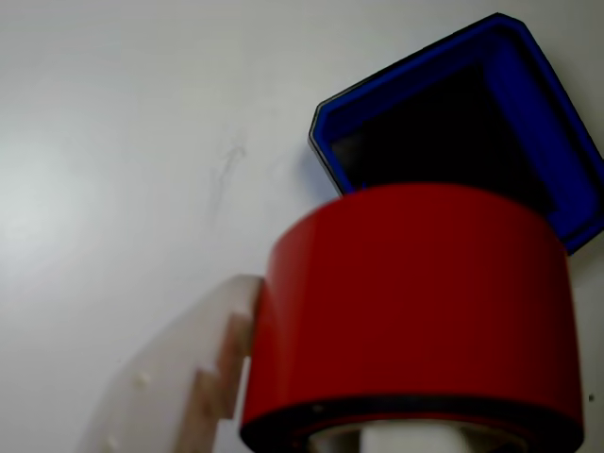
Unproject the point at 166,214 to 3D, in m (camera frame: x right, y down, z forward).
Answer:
(-0.100, -0.009, 0.181)

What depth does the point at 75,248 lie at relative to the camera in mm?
178

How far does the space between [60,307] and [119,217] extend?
3.28 inches

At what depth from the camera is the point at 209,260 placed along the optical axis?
183 mm

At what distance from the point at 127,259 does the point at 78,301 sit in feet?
0.166

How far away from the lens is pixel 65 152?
17.9cm

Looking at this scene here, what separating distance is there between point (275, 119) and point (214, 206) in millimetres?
84

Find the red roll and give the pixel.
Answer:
(415, 310)

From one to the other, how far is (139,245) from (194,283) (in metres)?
0.052

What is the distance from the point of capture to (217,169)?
18.3cm

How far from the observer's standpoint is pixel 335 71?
0.184 m

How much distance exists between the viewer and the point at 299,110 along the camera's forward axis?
18.5 cm

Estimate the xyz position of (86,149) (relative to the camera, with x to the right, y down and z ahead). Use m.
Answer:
(-0.163, -0.060, 0.180)

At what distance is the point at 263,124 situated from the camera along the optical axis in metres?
0.184

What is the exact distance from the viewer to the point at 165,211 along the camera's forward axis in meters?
0.181

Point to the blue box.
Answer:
(556, 124)
